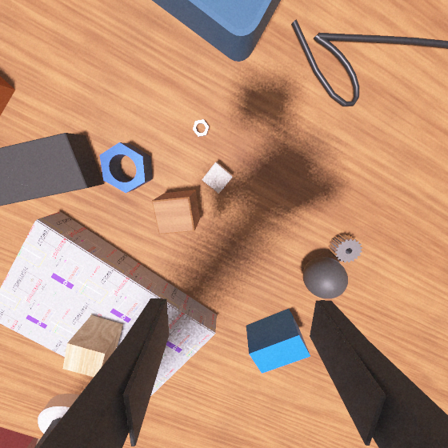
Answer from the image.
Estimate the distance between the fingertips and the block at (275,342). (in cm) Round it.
17 cm
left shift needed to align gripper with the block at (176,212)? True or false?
true
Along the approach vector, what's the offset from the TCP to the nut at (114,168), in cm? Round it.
13 cm
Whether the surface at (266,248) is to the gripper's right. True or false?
true
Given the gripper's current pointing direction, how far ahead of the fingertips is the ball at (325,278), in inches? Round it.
4 in
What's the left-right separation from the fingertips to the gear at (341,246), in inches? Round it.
right by 4 in
